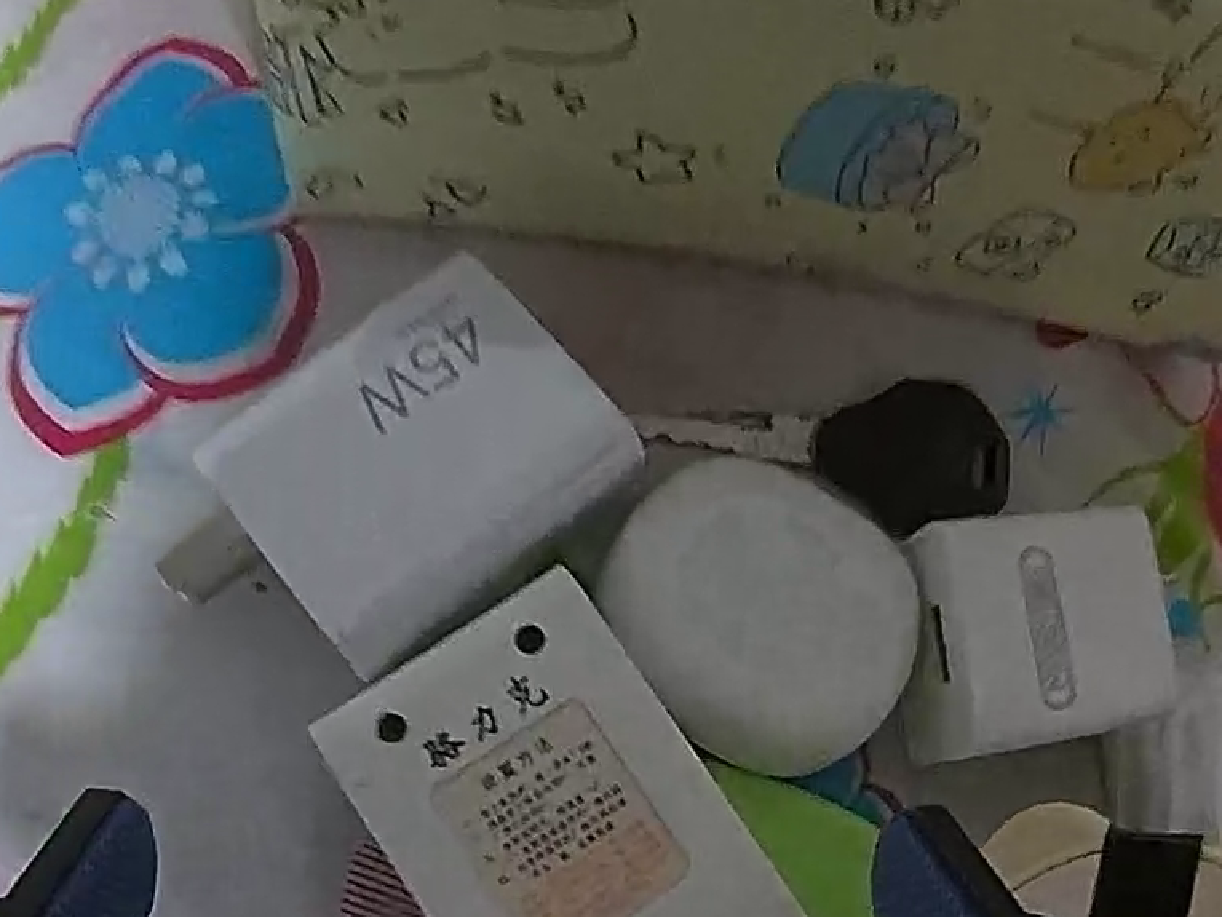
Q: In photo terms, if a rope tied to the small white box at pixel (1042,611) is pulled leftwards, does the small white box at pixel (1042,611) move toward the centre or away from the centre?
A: toward the centre
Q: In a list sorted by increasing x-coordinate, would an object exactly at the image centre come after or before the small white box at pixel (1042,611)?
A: before
